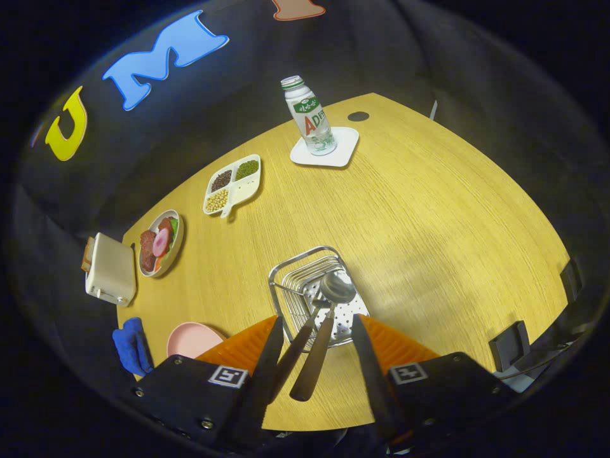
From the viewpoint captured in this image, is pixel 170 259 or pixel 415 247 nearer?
pixel 415 247

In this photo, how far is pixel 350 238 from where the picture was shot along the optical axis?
0.964ft

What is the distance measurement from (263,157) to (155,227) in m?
0.395

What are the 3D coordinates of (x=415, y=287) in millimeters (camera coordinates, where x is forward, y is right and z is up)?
(222, 136, -82)

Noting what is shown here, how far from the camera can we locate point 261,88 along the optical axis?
1.469 feet

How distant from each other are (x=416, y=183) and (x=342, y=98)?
1.539ft

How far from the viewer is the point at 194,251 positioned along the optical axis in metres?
0.409

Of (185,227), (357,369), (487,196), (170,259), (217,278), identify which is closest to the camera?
(357,369)

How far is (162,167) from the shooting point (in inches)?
21.64

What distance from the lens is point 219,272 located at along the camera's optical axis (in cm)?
35.1

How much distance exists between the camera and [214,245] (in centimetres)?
39.3

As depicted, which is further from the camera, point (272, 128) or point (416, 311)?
point (272, 128)

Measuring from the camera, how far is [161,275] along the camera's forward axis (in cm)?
41.8

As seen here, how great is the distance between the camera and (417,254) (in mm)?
243

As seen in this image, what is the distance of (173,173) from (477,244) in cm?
81.8

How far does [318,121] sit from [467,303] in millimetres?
404

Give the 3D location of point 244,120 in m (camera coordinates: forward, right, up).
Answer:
(0.526, -0.186, 0.371)
